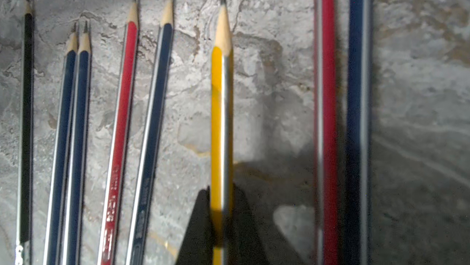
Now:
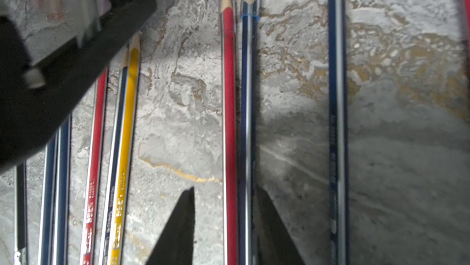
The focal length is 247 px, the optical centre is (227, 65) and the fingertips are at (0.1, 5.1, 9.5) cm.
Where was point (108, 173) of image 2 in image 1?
[139, 160]
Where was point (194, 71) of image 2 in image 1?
[263, 29]
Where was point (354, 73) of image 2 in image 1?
out of view
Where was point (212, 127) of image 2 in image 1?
[292, 106]
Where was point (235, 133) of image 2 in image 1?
[332, 116]
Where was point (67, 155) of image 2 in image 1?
[83, 134]
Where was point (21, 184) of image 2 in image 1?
[27, 164]
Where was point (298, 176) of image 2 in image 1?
[446, 187]
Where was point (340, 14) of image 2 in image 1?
out of view
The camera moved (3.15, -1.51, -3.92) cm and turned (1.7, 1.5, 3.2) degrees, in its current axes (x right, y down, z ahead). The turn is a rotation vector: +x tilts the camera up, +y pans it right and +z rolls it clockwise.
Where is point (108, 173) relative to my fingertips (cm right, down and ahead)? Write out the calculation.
Same point in image 1: (139, 160)
Lens distortion: small
With the camera's turn undone = (139, 160) rotated by (-1.7, -1.5, -3.2) degrees = (136, 175)
Parallax in x = 136 − 108 = 28 px
Pixels from centre = 136 − 227 = -91 px
Depth = (focal length × move right − pixels from centre × move ahead) / parallax = (247 × 3.15 − (-91) × (-3.92)) / 28 = (778.05 − 356.72) / 28 = 421.33 / 28 = 15.0 cm
Right of the camera ≈ -7.2 cm
Down from the camera ≈ 6.1 cm
Offset = (right, down, depth) − fingertips = (-7.2, 6.1, 15.0) − (0.1, 5.1, 9.5) = (-7.3, 1.0, 5.5) cm
Between the fingers? no
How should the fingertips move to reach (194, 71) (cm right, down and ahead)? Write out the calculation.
Same point in image 1: (263, 29)
Lens distortion: small
With the camera's turn undone = (263, 29) rotated by (-1.7, -1.5, -3.2) degrees = (254, 35)
Parallax in x = 254 − 194 = 60 px
Pixels from centre = 254 − 227 = 27 px
Depth = (focal length × move right − pixels from centre × move ahead) / parallax = (247 × 3.15 − 27 × (-3.92)) / 60 = (778.05 − (-105.84)) / 60 = 883.89 / 60 = 14.7 cm
Right of the camera = (x − centre x) × depth / focal length = (194 − 227) × 14.7 / 247 = -2.0 cm
Down from the camera = (y − centre y) × depth / focal length = (71 − 65) × 14.7 / 247 = 0.4 cm
Offset = (right, down, depth) − fingertips = (-2.0, 0.4, 14.7) − (0.1, 5.1, 9.5) = (-2.1, -4.7, 5.2) cm
Between the fingers? no
